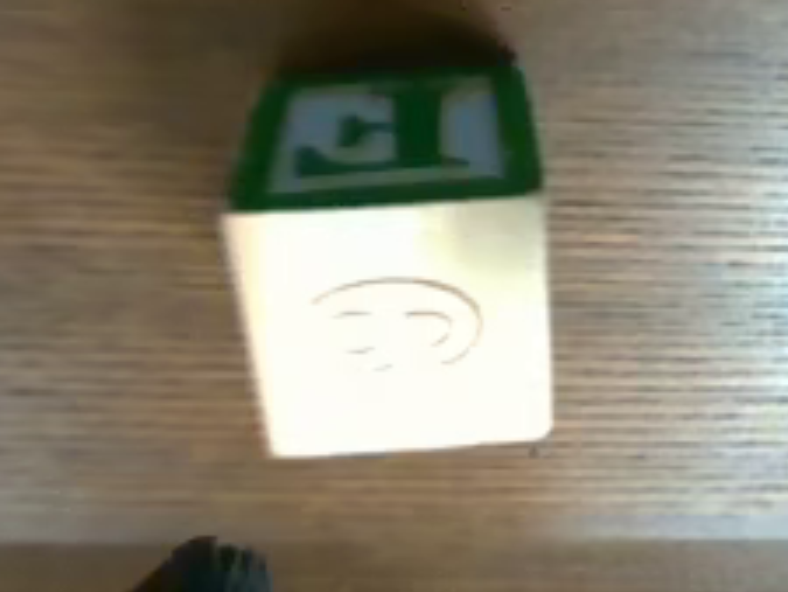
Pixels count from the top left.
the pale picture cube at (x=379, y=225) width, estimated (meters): 0.029
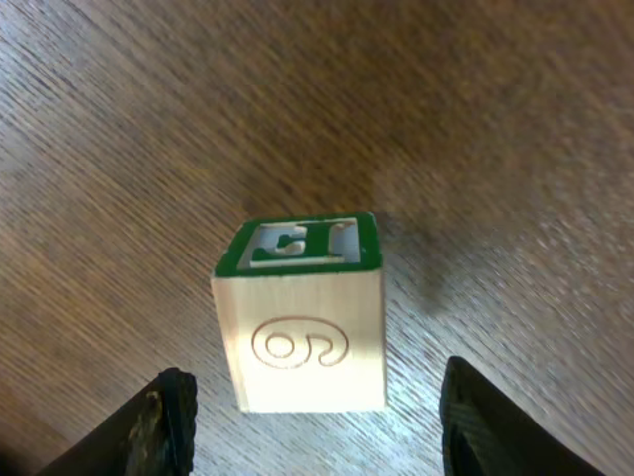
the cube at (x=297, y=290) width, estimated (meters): 0.030
